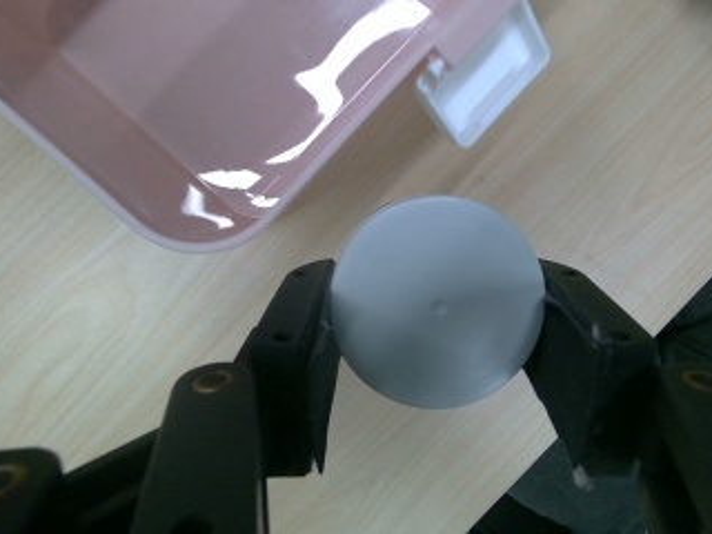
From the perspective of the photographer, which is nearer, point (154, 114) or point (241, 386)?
point (241, 386)

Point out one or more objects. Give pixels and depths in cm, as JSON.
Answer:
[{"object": "grey cap", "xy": [437, 301], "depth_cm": 8.4}]

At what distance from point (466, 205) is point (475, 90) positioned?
0.296 ft

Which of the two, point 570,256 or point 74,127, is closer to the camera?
point 74,127

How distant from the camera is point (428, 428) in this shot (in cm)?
28.7

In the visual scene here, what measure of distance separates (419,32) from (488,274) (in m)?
0.214

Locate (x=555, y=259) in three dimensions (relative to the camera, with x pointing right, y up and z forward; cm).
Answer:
(11.9, 0.5, 28.1)

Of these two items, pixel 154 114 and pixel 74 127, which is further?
pixel 154 114

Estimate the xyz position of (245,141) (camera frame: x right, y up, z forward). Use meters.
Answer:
(-0.057, 0.065, 0.255)

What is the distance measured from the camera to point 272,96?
254mm

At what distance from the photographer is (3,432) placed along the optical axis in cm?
26.2

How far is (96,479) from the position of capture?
6.4 cm

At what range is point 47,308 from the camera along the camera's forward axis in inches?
10.08

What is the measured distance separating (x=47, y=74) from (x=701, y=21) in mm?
345

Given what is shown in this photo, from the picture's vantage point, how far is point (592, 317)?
0.075 m

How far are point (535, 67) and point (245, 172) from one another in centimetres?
15.4

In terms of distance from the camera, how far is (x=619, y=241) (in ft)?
0.932

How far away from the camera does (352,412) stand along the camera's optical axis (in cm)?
28.0
